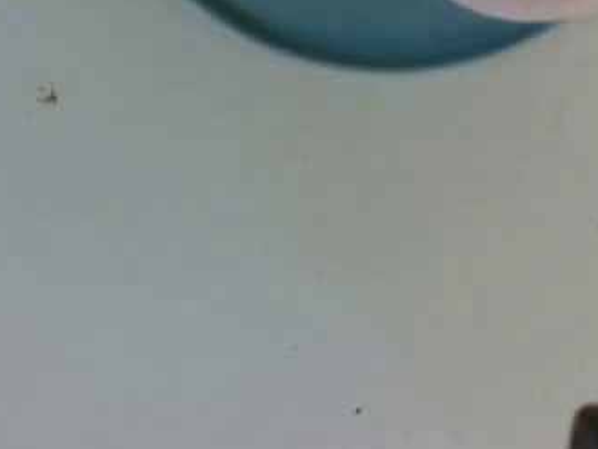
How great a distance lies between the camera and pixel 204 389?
0.359 metres

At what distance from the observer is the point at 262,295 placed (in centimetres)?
35.8

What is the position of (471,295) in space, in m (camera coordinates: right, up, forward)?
(0.055, -0.023, 0.359)

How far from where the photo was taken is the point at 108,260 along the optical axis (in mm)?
357

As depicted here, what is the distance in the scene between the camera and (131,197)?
14.02 inches

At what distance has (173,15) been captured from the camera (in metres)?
0.355

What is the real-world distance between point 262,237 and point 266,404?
5.4 centimetres

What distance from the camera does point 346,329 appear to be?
0.359 m

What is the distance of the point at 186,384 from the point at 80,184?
0.074 metres

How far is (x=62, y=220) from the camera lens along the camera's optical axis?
0.356m

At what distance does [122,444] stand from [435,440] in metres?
0.101

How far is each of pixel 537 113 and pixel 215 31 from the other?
106 mm

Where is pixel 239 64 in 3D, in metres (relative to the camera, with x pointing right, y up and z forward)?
(-0.019, 0.052, 0.355)

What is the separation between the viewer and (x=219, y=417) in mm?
360

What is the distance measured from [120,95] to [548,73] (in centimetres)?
13.7

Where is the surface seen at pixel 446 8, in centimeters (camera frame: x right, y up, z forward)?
(4.7, 6.9, 35.6)

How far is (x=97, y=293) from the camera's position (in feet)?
1.171

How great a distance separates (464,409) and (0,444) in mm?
151
